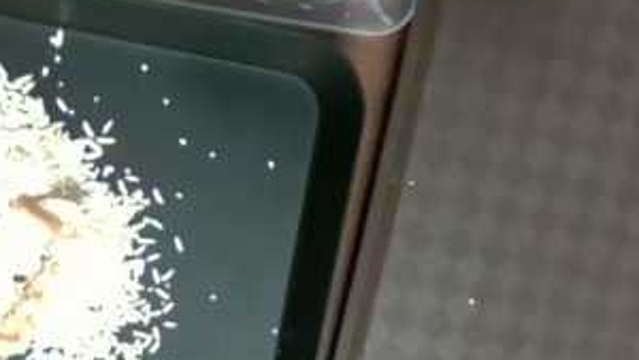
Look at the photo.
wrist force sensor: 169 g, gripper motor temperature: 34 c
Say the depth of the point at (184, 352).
Roughly 27.7 centimetres from the viewpoint.
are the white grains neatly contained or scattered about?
they're scattered, with a pile on the left and loose bits spread around.
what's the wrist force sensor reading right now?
the wrist force sensor reads 169 g.
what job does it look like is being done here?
handling loose white grains on a tray
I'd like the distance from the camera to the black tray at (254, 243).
It's roughly 27.9 centimetres from the lens.
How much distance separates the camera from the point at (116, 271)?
26.9 centimetres from the camera.
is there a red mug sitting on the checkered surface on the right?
no, there's no mug there.
